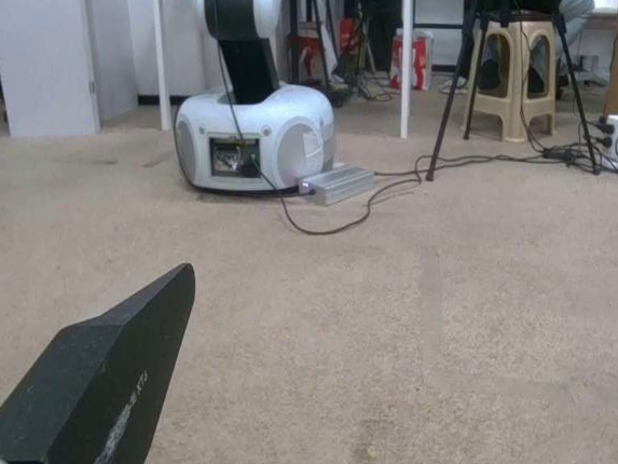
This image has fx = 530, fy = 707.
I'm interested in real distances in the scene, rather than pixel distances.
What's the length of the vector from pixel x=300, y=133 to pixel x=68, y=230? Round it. approx. 0.7 m
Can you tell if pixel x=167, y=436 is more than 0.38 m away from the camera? yes
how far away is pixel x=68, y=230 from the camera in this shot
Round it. approx. 1.6 m
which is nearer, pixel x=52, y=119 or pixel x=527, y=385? pixel x=527, y=385
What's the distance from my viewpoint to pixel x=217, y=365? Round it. approx. 1.0 m
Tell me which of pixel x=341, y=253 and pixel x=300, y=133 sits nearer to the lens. pixel x=341, y=253
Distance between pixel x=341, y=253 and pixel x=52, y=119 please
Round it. approx. 1.7 m
